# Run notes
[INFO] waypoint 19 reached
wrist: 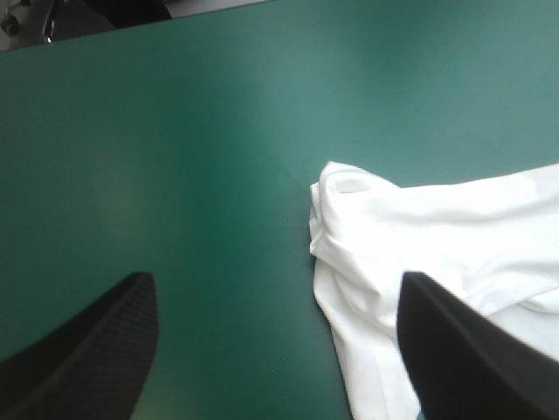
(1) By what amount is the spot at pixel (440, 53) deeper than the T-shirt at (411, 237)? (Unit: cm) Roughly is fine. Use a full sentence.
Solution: Subtracting the depth of the T-shirt at (411, 237) from that of the spot at pixel (440, 53) gives 8 cm.
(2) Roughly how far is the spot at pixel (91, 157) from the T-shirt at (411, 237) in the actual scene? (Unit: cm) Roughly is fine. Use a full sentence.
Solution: The spot at pixel (91, 157) and the T-shirt at (411, 237) are 36 cm apart.
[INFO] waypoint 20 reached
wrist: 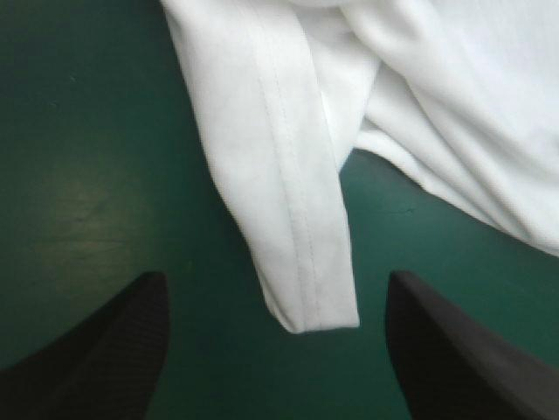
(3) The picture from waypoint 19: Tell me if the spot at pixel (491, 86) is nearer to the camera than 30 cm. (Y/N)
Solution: N
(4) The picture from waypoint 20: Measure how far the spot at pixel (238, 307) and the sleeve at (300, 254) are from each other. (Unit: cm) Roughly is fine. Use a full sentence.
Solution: The distance from the spot at pixel (238, 307) to the sleeve at (300, 254) is 4 cm.
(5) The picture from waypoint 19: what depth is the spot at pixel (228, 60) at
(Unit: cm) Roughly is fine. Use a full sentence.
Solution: Along the camera's viewing axis, the spot at pixel (228, 60) is 53 cm out.
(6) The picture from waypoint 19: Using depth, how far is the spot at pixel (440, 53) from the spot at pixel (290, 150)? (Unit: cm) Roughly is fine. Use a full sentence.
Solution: The estimated distance from the spot at pixel (290, 150) to the spot at pixel (440, 53) is 21 cm.
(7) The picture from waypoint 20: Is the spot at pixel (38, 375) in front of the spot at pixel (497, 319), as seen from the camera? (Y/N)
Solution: Y
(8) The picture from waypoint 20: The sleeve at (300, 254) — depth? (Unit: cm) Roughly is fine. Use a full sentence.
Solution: The camera is separated from the sleeve at (300, 254) by 17 cm.
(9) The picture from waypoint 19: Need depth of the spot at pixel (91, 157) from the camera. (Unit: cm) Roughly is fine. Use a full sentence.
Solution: Along the camera's viewing axis, the spot at pixel (91, 157) is 49 cm out.
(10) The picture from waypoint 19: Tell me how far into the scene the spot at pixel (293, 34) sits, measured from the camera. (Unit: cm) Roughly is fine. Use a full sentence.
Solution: In camera coordinates, the spot at pixel (293, 34) has a depth of 53 cm.
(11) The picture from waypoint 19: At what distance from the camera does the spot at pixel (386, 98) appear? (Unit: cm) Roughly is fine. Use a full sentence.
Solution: The spot at pixel (386, 98) lies at roughly 48 cm from the camera.
